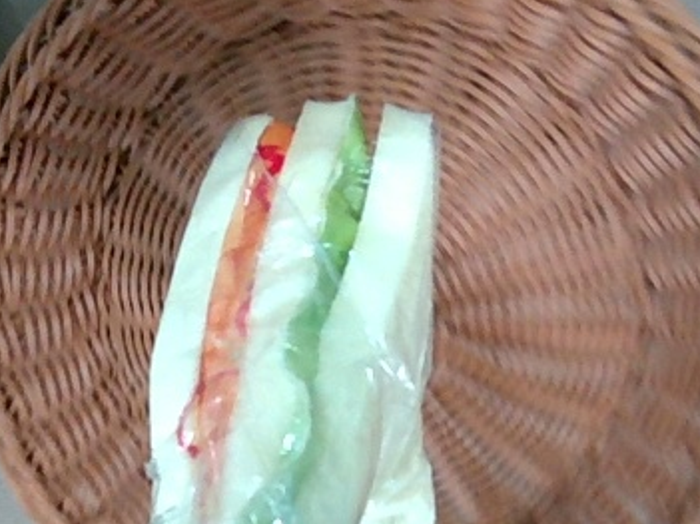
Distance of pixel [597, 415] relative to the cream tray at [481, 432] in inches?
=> cream tray not found
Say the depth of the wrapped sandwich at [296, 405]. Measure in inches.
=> approx. 5.1 in
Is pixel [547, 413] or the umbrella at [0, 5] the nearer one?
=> can't see any umbrella
